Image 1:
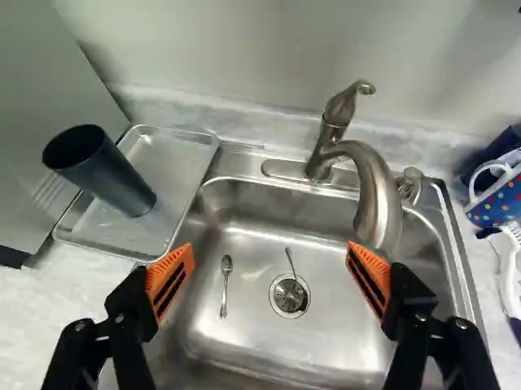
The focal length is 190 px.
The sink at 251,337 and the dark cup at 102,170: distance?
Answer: 0.478 m.
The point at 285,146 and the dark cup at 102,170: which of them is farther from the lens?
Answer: The point at 285,146.
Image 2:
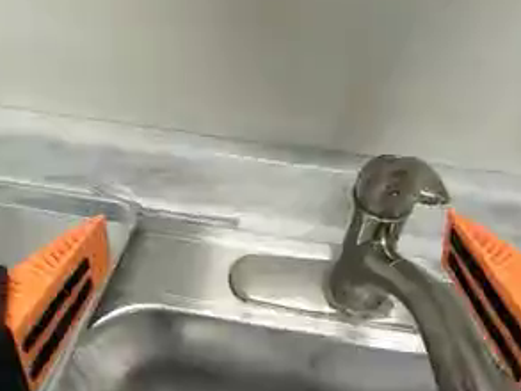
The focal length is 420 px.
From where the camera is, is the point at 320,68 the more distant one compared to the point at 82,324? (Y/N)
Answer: N.
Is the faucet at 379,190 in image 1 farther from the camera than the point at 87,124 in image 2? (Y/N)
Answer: N.
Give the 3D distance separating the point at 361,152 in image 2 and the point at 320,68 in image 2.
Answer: 0.114 m.
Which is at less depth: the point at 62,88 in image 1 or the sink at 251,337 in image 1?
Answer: The point at 62,88 in image 1.
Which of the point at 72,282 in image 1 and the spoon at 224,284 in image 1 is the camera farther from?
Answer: The spoon at 224,284 in image 1.
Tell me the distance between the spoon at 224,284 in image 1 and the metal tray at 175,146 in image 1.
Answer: 0.391 m.
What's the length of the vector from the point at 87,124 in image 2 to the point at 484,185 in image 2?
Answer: 0.433 m.
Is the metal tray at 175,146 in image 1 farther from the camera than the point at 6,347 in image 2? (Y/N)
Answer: Y.
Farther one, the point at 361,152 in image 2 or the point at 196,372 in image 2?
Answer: The point at 196,372 in image 2.
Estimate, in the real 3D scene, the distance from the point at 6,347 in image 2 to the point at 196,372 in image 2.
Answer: 0.448 m.
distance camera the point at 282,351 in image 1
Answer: 0.468 m.
